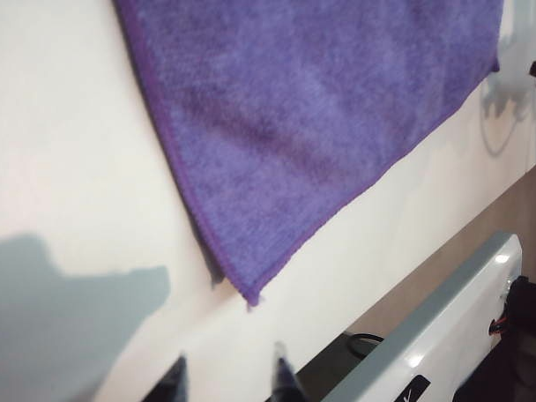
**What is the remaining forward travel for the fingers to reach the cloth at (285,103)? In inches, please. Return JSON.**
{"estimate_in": 3.6}

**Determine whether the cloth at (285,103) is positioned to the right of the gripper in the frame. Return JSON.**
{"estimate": true}

